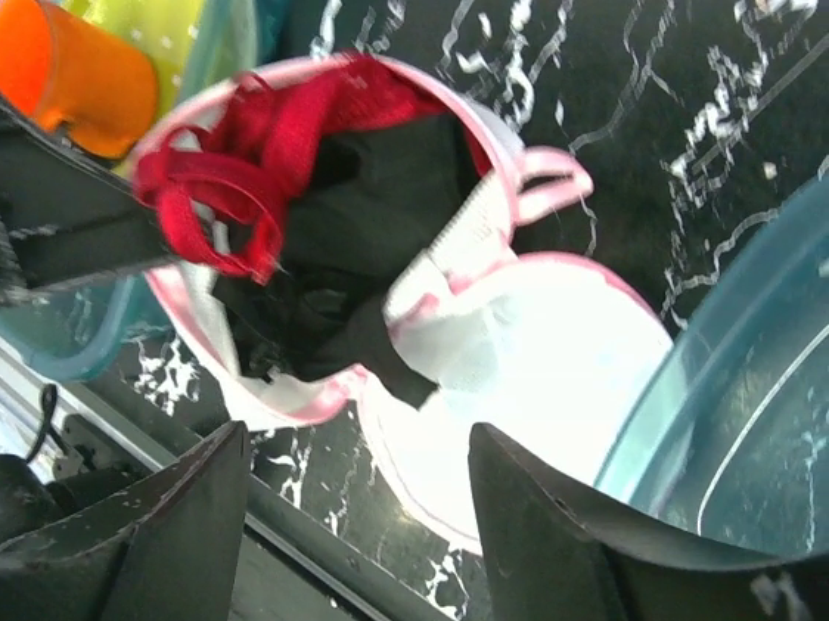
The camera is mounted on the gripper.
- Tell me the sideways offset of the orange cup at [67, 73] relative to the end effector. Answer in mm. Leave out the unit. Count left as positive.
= 181
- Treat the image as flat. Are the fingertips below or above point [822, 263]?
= below
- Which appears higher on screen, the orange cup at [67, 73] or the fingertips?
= the orange cup at [67, 73]
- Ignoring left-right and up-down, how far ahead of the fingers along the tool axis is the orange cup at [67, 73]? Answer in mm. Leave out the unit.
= 285
